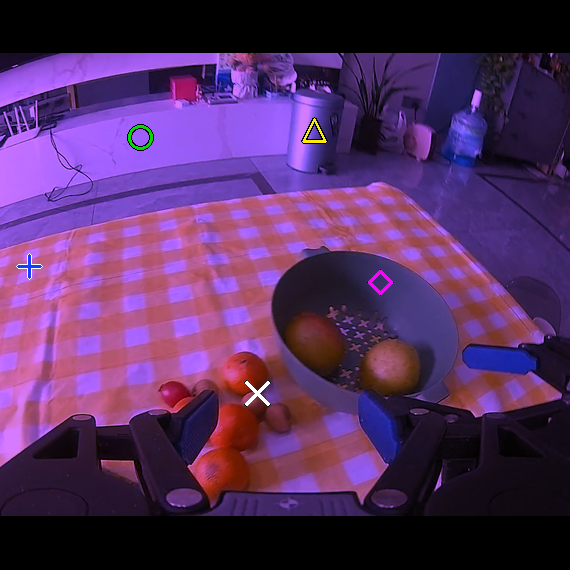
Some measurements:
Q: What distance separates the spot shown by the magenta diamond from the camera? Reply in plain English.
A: About 418 mm.
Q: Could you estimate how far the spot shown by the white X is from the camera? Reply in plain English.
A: That's 327 mm.
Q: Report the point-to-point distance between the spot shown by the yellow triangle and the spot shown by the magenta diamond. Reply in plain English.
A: About 1355 mm, straight-line.
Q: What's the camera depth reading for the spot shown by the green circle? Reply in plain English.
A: Around 1483 mm.
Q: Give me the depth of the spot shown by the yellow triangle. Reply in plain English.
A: 1555 mm or so.
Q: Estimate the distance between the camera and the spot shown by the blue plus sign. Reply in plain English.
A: I'd estimate 459 mm.
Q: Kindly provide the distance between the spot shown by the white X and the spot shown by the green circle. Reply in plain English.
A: They're about 1572 mm apart.
